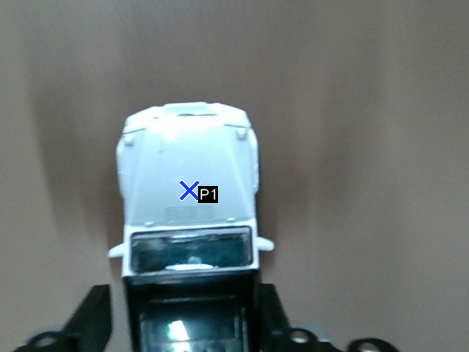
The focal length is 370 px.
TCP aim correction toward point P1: Right by 4 millimeters / up by 55 millimeters
